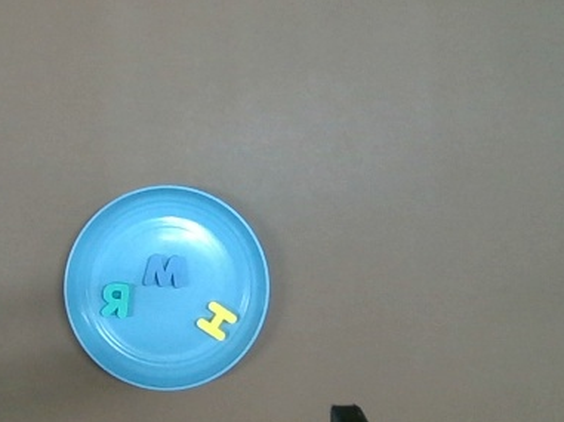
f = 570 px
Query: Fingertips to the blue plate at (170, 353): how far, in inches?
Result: 16.2 inches.
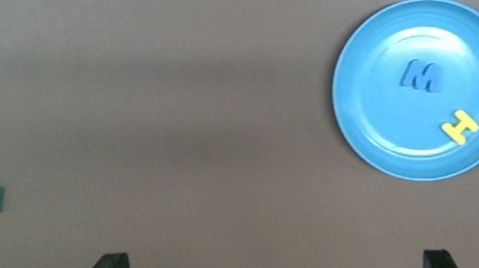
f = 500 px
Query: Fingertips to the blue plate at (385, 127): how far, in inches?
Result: 15.7 inches.
